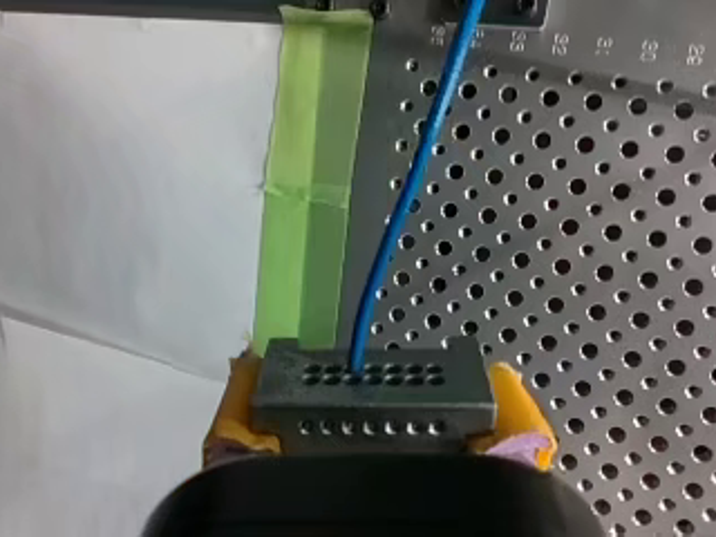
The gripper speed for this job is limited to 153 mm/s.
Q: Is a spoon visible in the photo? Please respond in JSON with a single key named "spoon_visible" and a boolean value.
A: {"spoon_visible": false}
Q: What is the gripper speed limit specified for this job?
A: 153 mm/s
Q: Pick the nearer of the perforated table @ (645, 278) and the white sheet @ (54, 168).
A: perforated table
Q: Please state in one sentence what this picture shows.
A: The picture shows a dark grey connector with rows of holes held between orange-yellow gripper fingers, with a blue cable extending from it above a perforated metal surface.
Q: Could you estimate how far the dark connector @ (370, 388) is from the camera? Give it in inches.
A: 4.6
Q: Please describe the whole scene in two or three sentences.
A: A gripper with orange-yellow fingers holds a dark, multi-hole connector from which a blue cable runs towards the top of the view. A perforated metal surface with printed numbers lies on the right, while white sheet-like material covers the left. A strip of green tape runs along the area between them.
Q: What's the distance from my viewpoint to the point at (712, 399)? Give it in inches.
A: 12.7
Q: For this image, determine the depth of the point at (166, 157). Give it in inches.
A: 15.7
